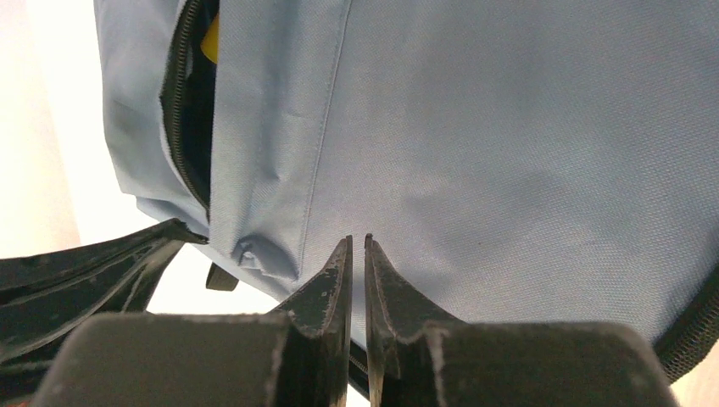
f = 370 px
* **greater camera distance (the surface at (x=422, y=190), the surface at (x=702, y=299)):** The surface at (x=422, y=190)
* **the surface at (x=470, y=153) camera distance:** 160 mm
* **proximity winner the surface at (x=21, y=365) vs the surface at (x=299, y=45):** The surface at (x=21, y=365)
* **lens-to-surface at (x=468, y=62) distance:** 151 mm
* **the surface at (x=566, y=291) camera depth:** 149 mm
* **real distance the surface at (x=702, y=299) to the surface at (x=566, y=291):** 41 mm
